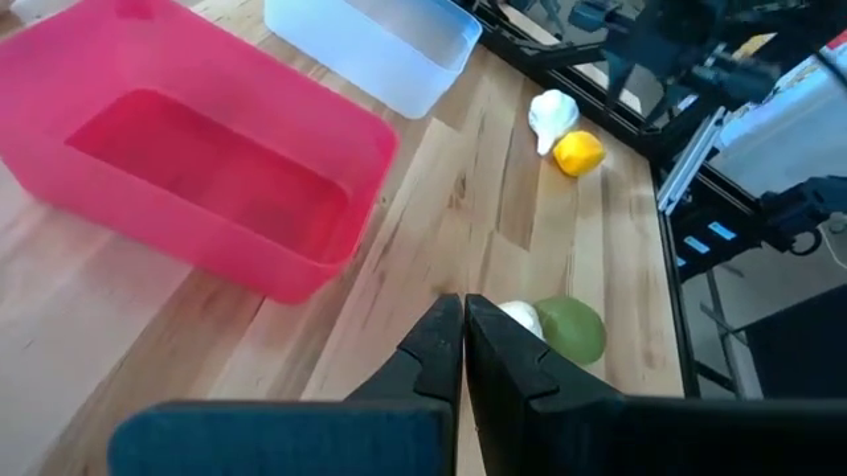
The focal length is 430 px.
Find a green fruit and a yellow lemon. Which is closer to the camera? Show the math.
Green fruit: pixel (572, 324), depth ≈ 30.8 cm
Yellow lemon: pixel (577, 152), depth ≈ 46.8 cm
Compare the depths: 30.8 < 46.8
Answer: green fruit
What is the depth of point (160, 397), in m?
0.205
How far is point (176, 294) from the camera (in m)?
0.233
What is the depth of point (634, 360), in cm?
38.0
